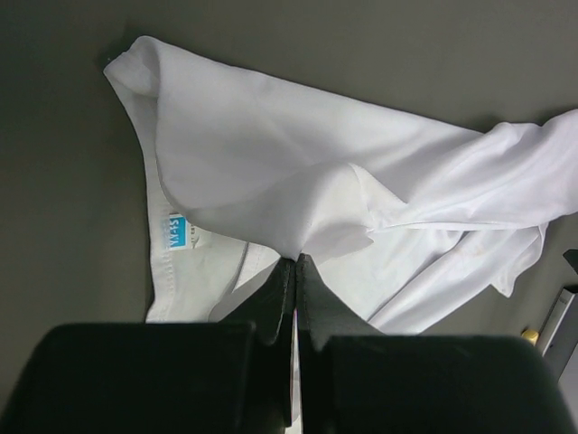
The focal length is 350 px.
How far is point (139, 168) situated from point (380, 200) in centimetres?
15.4

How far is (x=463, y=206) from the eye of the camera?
32.2 centimetres

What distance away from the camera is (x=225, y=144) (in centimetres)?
20.1

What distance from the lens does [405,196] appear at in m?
0.271

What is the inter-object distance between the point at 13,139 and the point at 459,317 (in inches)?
18.87

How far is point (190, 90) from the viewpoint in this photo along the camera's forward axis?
7.11 inches

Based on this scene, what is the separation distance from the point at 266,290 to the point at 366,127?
0.598ft

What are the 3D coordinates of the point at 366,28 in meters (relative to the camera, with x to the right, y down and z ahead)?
(0.049, -0.127, 0.235)

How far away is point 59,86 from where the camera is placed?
164 mm

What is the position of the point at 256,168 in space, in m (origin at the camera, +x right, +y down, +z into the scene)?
(-0.021, -0.029, 0.207)

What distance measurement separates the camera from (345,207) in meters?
0.198

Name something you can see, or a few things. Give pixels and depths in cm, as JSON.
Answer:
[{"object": "white t-shirt", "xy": [271, 164], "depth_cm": 21.2}]

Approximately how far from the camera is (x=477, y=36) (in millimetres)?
289

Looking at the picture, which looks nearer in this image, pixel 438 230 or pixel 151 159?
pixel 151 159

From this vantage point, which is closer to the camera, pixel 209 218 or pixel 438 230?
pixel 209 218

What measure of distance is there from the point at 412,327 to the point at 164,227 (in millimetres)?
273

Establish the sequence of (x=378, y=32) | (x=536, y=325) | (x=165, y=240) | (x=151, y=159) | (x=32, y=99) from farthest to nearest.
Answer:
(x=536, y=325)
(x=378, y=32)
(x=165, y=240)
(x=151, y=159)
(x=32, y=99)

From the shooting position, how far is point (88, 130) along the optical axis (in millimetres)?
176
